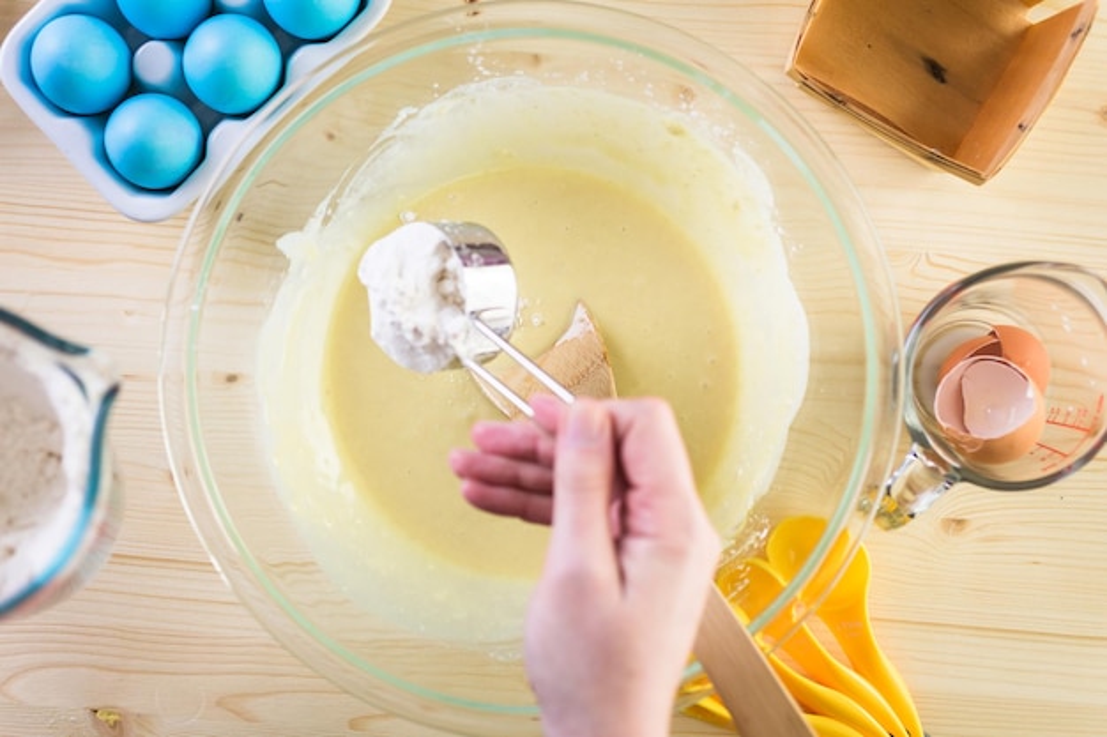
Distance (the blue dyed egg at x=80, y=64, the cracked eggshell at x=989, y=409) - 38.4 cm
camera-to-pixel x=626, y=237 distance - 58.3 cm
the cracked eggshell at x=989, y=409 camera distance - 55.7 cm
